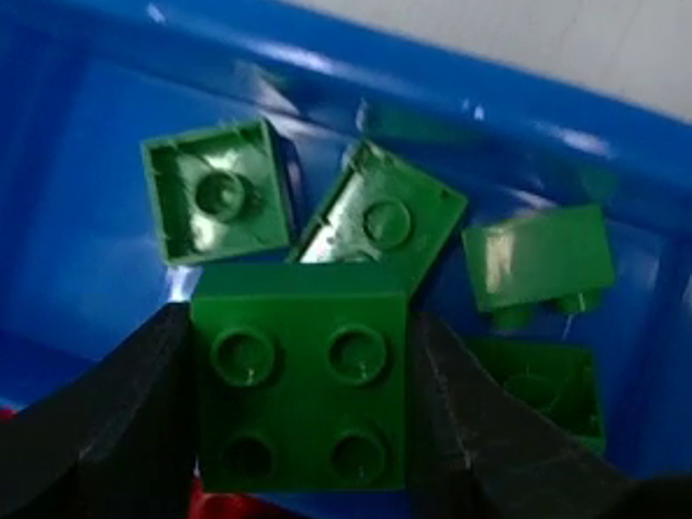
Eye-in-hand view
What's the depth of the spot at (x=346, y=445) in this frame?
(A) 13.9 centimeters
(B) 6.8 centimeters
A

In terms of distance from the camera, does the spot at (x=22, y=454) exceed the spot at (x=369, y=196)?
(A) Yes
(B) No
B

Estimate depth: the spot at (x=213, y=10).
(A) 16.7 centimeters
(B) 30.6 centimeters
A

Looking at this photo, would you say the spot at (x=266, y=431) is nearer to the camera than the spot at (x=460, y=441)?
(A) Yes
(B) No
B

distance from camera to the spot at (x=604, y=387)?
(A) 23.3 centimeters
(B) 12.4 centimeters
(C) 44.0 centimeters
A

